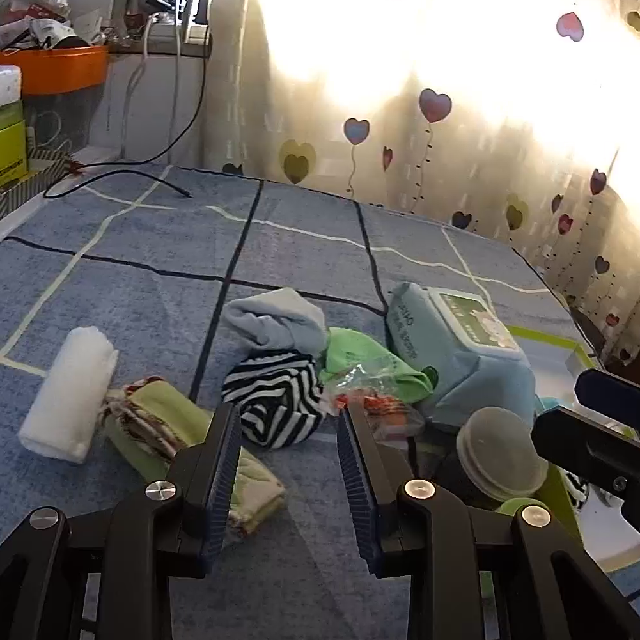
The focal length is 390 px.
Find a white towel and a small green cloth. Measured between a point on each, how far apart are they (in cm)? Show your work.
White towel: at (58, 424), depth ≈ 20.8 cm
Small green cloth: at (350, 349), depth ≈ 32.6 cm
Offset across the image ≈ 19.9 cm
Depth offset = 32.6 - 20.8 = 11.8 cm
Straight-line distance = sqrt(offset across the image^2 + depth offset^2) = sqrt(19.9^2 + 11.8^2) = 23.1 cm
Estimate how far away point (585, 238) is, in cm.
75.7
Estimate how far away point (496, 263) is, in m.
0.590
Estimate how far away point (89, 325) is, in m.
0.301
